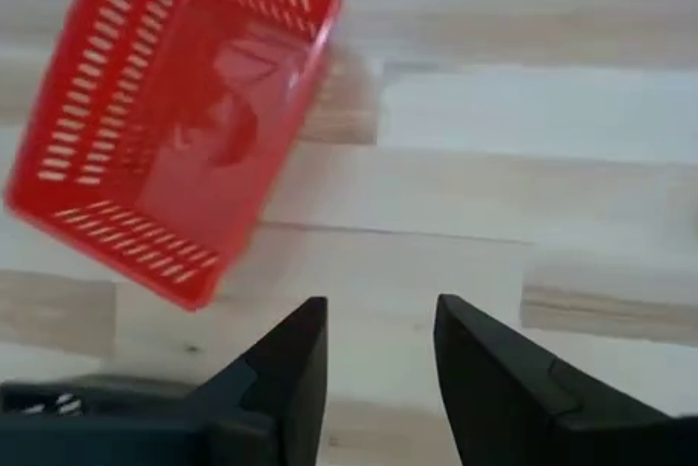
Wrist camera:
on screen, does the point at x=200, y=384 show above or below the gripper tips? Below.
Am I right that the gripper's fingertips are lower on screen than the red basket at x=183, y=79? Yes.
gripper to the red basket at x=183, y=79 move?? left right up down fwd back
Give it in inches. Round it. 4 inches left, 2 inches up and 8 inches forward.
